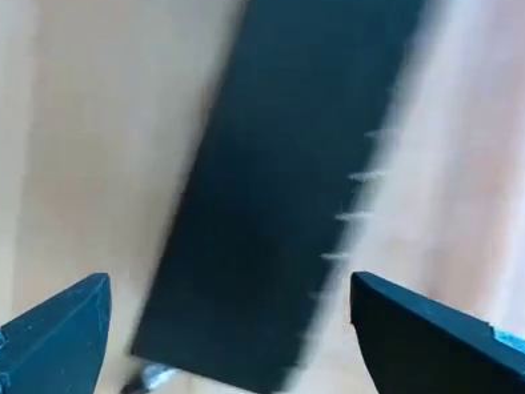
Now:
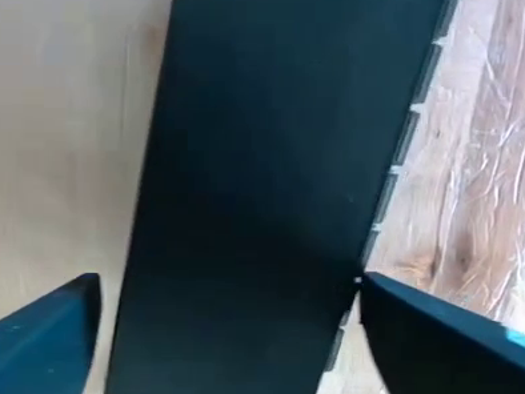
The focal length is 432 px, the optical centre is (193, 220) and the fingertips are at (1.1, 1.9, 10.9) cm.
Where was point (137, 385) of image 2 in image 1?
[162, 350]
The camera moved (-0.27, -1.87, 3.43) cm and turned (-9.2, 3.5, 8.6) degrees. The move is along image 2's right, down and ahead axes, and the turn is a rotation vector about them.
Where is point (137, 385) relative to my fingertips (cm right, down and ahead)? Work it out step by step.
In image 1: (162, 350)
Lens distortion: small
With the camera's turn undone = (162, 350) rotated by (9.2, -3.5, -8.6) degrees = (151, 283)
Disparity in y = 283 - 385 = -102 px
Pixels from centre = 283 - 220 = 63 px
Depth = (focal length · move down - pixels from centre · move ahead) / disparity = (432 · (-1.87) - 63 · 3.43) / (-102) = (-807.84 - 216.09) / (-102) = -1023.93 / (-102) = 10.0 cm
Right of the camera = (x - centre x) · depth / focal length = (137 - 193) · 10.0 / 432 = -1.3 cm
Down from the camera = (y - centre y) · depth / focal length = (385 - 220) · 10.0 / 432 = 3.8 cm
From the fingertips = (right, down, depth) - fingertips = (-1.3, 3.8, 10.0) - (1.1, 1.9, 10.9) = (-2.4, 1.9, -0.9) cm
Is that point where the fingertips would close? maybe
